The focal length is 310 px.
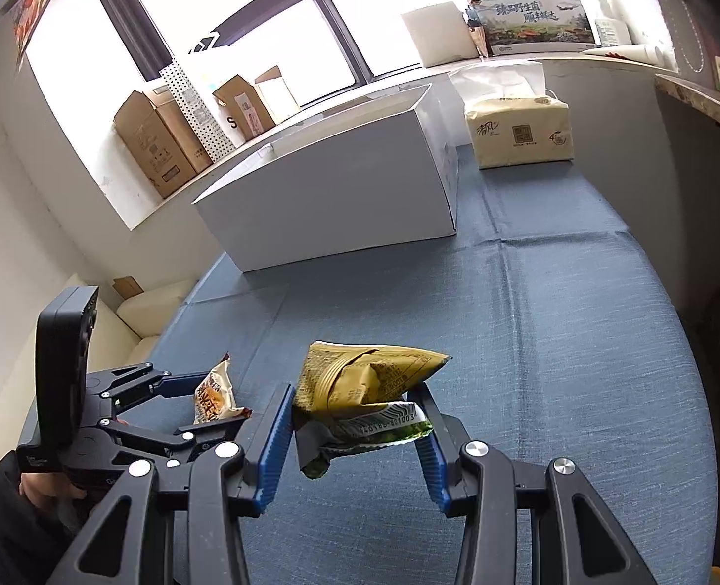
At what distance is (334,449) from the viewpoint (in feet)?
0.309

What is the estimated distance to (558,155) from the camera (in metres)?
0.293

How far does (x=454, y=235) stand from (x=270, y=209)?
189 millimetres

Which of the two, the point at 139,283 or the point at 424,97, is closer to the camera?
the point at 424,97

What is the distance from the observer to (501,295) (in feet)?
0.647

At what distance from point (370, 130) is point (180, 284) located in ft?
2.931

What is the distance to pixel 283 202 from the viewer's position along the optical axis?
0.294 m

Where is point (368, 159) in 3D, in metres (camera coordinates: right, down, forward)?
(0.007, -0.112, 0.239)

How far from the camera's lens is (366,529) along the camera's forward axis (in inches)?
4.72

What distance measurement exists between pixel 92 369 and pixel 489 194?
1417mm

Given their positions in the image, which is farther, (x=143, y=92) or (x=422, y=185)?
(x=143, y=92)

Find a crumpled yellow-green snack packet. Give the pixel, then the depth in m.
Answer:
[370,377], 0.098 m

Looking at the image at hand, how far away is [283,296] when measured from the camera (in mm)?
309

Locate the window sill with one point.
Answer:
[183, 191]

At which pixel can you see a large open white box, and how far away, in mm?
(330, 203), 282 mm

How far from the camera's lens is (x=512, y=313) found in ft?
0.600

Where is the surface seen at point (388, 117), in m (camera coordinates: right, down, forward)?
(0.023, -0.136, 0.208)

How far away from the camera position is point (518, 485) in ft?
0.203

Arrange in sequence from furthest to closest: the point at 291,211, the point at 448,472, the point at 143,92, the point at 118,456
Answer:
1. the point at 143,92
2. the point at 291,211
3. the point at 118,456
4. the point at 448,472
